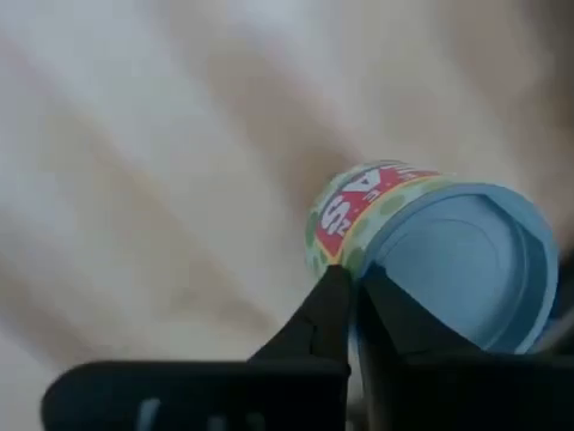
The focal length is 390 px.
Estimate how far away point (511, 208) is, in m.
0.110
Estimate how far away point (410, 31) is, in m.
0.181
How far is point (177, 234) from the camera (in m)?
0.167
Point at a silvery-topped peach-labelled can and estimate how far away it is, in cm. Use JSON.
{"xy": [456, 237], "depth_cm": 11.5}
